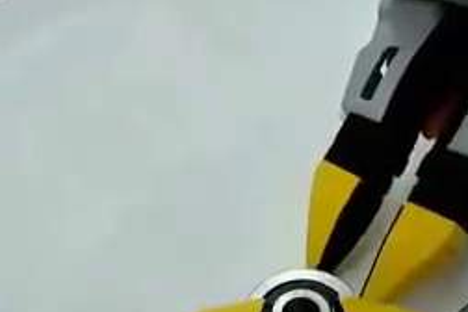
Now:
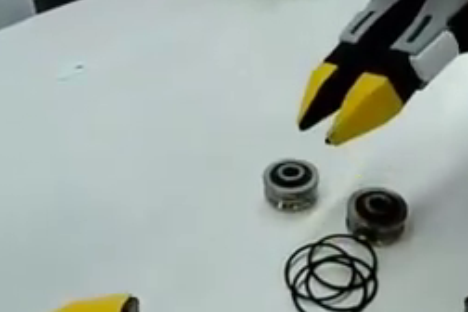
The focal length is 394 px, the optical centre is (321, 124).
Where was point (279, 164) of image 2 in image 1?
[280, 291]
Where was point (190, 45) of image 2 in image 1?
[90, 47]
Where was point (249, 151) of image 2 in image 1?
[201, 239]
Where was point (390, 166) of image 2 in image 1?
hidden
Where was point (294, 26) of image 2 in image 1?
[228, 3]
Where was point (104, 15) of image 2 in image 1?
out of view
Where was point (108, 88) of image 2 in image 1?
out of view
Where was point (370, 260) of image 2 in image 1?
out of view
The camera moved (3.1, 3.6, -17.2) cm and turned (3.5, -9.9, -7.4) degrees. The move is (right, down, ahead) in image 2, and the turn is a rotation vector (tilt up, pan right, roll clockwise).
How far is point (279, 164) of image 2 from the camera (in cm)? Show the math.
Match in image 1: (280, 291)
Lens distortion: too large to triangulate
Estimated depth ≈ 30.2 cm
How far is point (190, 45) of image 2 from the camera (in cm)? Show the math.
Match in image 1: (90, 47)
Lens distortion: too large to triangulate
Estimated depth ≈ 60.2 cm
